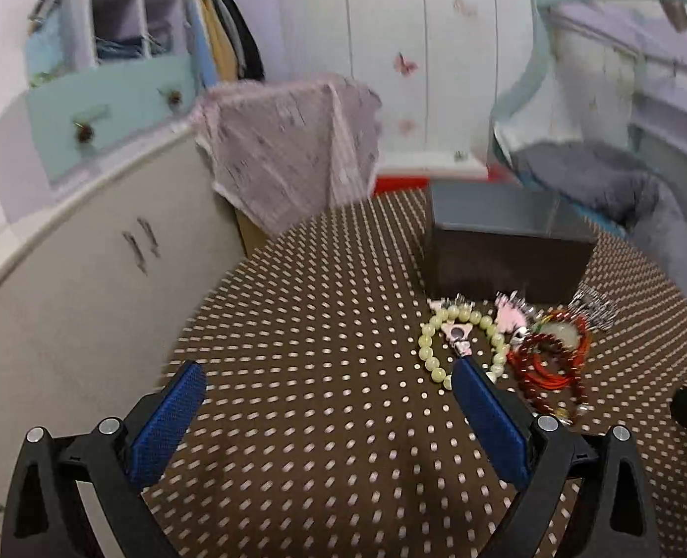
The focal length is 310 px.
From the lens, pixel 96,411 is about 0.455m away.
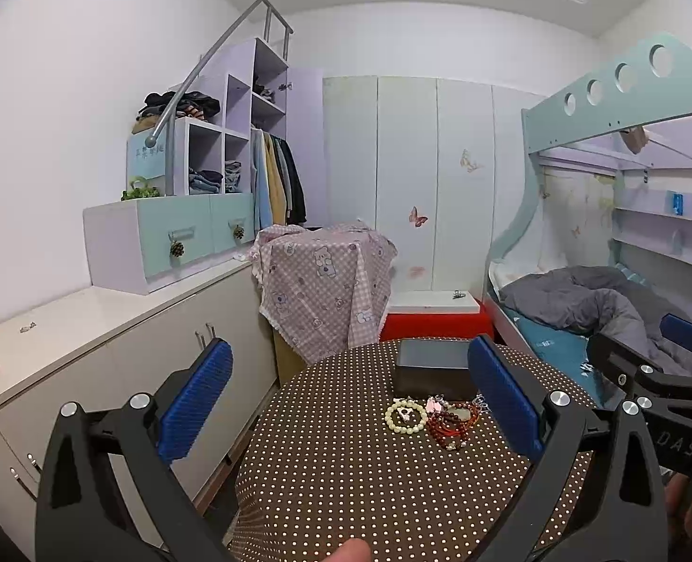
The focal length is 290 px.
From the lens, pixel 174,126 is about 0.794m away.
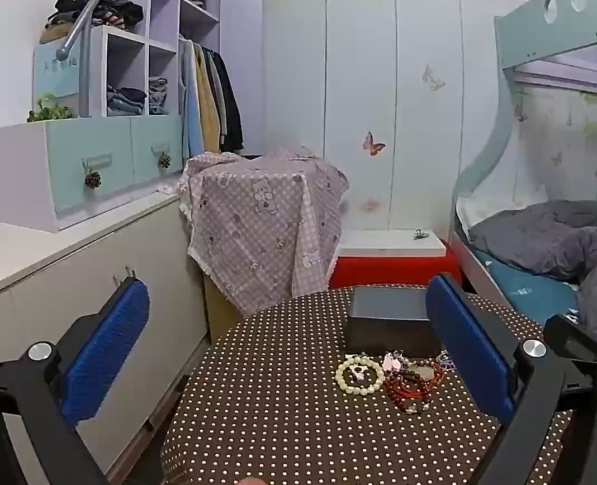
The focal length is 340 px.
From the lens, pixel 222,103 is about 1.547m away.
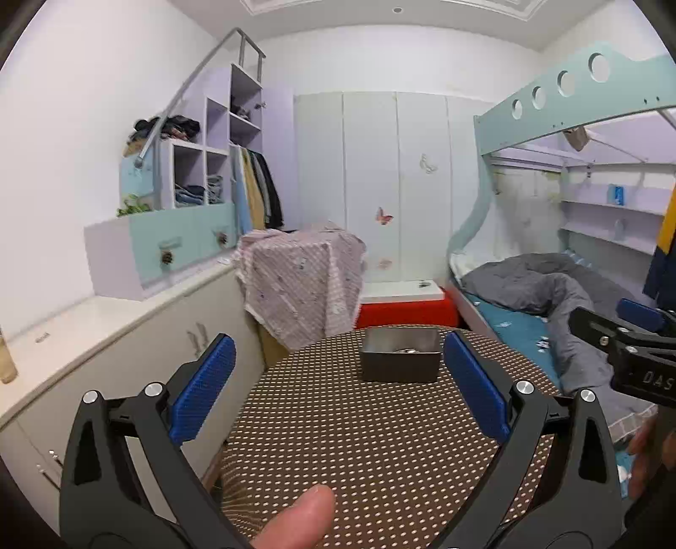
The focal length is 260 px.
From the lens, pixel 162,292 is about 0.777m away.
